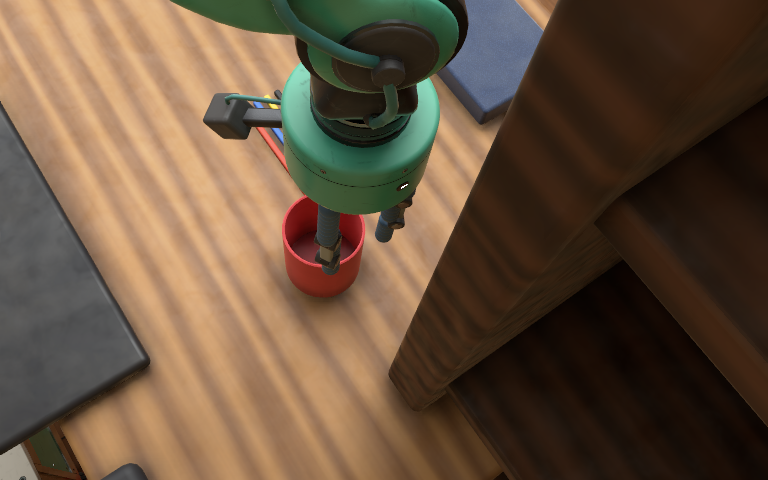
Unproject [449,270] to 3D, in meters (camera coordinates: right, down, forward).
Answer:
(0.043, 0.020, 0.446)

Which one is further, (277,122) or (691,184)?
(277,122)

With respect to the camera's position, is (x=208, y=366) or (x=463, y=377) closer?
(x=463, y=377)

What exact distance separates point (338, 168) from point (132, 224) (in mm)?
502

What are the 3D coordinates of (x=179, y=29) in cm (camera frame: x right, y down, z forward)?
(-28.4, -29.2, 94.1)

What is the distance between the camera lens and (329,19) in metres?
0.292

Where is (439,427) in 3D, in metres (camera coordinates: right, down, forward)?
(0.062, 0.210, 0.760)

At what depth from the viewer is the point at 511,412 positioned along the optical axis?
2.145 ft

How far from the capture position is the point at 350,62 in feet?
0.989

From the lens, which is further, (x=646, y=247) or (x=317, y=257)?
(x=317, y=257)

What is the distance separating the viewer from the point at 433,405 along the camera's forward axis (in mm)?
769

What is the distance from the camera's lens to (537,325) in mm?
691

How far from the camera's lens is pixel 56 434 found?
135.6cm

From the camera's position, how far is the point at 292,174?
454 mm

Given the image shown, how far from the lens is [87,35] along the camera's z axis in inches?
36.33

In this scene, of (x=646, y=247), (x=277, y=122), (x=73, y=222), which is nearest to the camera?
(x=646, y=247)

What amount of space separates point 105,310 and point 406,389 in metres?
0.345

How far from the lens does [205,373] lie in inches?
29.89

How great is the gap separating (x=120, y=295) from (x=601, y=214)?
629 mm

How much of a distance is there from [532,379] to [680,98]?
493mm

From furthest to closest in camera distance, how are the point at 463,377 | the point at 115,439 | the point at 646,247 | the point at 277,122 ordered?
the point at 115,439
the point at 463,377
the point at 277,122
the point at 646,247

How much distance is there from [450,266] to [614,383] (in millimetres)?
324

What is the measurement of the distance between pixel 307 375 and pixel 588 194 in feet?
1.801
